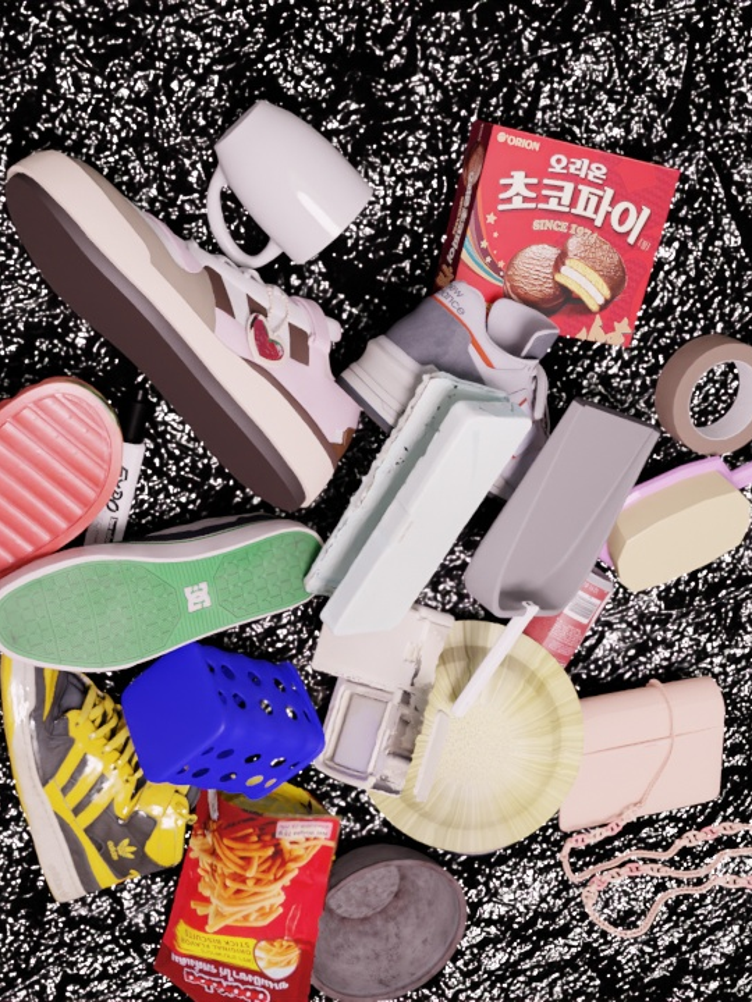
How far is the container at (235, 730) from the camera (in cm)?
92.9
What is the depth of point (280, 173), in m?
0.81
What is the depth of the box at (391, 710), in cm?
92.3
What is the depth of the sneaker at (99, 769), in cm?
93.4
